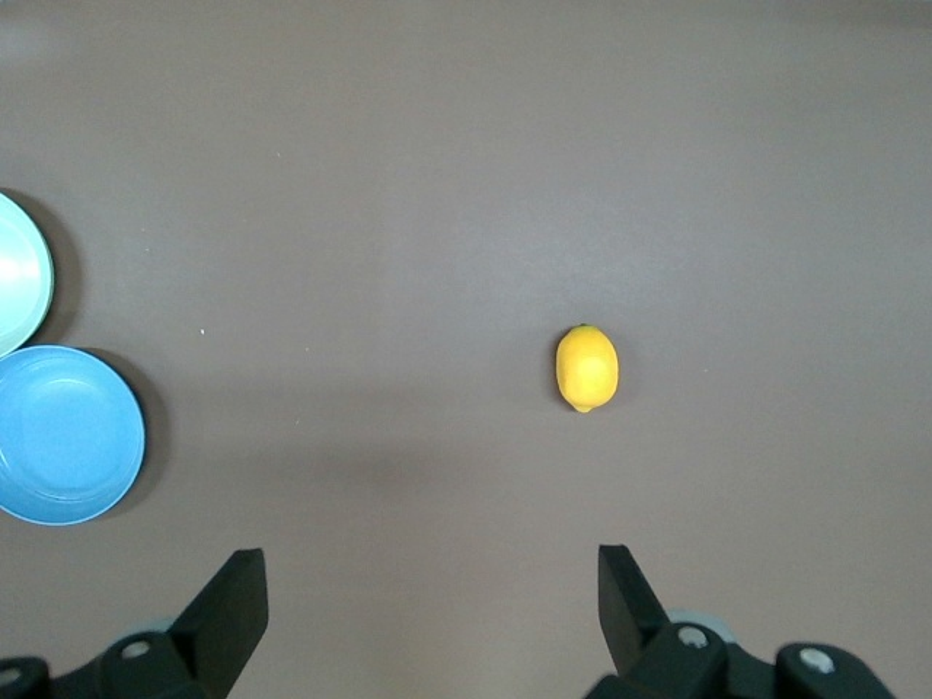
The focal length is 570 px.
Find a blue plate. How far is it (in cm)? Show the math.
Pixel: (73, 430)
Edge pixels: (72, 348), (72, 523)
Apparent size = 523 - 348 = 175 px
True size ~ 19.4 cm
Depth = focal length * true size / apparent size = 570 * 19.4 / 175 = 63.2 cm
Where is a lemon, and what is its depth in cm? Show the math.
Pixel: (587, 357)
Edge pixels: (587, 325), (587, 411)
Apparent size = 411 - 325 = 86 px
True size ~ 8.8 cm
Depth = focal length * true size / apparent size = 570 * 8.8 / 86 = 58.3 cm
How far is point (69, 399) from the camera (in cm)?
62.3
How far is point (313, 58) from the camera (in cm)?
60.2
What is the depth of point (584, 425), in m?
0.628
